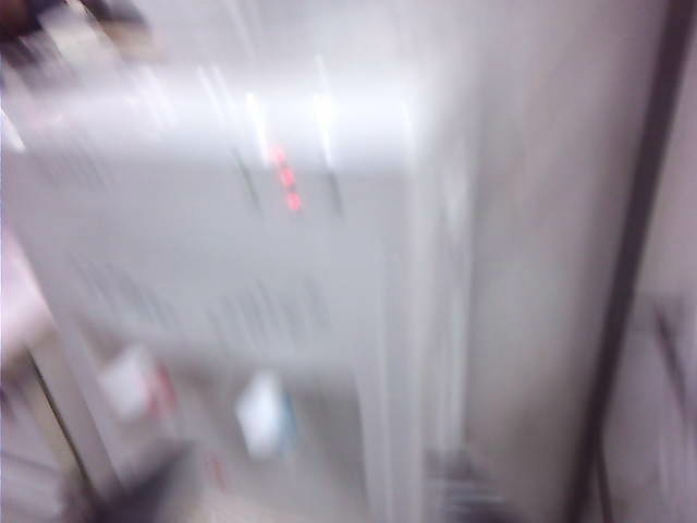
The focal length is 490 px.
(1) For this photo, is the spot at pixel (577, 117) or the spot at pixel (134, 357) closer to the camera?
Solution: The spot at pixel (134, 357)
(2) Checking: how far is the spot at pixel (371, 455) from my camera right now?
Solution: 33.8 centimetres
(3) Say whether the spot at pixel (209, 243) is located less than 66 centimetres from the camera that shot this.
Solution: Yes
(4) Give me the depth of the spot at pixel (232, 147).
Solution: 27.0 centimetres
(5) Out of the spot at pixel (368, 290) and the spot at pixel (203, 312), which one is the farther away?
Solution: The spot at pixel (203, 312)
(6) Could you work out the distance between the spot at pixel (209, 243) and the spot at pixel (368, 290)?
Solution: 9.9 centimetres
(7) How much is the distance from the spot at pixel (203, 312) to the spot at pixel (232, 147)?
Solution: 11.2 centimetres
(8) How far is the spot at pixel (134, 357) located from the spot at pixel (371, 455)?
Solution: 18.8 centimetres
